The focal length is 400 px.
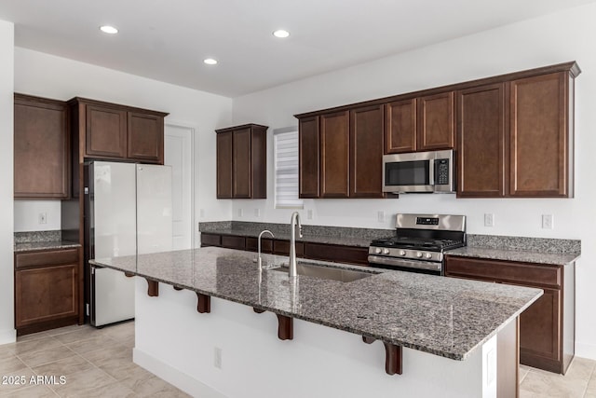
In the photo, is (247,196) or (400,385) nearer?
(400,385)

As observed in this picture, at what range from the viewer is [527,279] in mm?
3020

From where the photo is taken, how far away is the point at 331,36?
3924 mm

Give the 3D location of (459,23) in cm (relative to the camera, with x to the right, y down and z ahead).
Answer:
(145, -157, 361)

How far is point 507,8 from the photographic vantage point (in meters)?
3.33

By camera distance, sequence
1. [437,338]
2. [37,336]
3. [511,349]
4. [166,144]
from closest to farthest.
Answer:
[437,338]
[511,349]
[37,336]
[166,144]

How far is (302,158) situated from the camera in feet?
15.9

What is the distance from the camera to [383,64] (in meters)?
4.54

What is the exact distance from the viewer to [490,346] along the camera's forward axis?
63.1 inches

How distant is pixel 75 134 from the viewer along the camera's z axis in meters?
4.27

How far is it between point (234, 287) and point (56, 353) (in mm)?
2360

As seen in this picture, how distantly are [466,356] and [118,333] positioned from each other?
3.68m

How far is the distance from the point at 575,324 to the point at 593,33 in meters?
2.38

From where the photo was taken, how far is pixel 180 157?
579 cm

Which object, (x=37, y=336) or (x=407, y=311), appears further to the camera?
(x=37, y=336)

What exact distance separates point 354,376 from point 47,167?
386 cm

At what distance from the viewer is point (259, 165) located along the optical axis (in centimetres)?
567

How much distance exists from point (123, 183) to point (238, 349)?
267 cm

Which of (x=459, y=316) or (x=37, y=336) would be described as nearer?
(x=459, y=316)

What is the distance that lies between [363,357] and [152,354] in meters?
1.94

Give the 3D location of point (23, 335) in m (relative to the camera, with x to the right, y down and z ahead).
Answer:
(-2.61, 1.30, 3.85)

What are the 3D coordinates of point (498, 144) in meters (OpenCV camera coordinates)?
(1.67, -0.45, 3.37)

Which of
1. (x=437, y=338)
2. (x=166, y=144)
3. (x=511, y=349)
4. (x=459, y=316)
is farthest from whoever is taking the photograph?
(x=166, y=144)
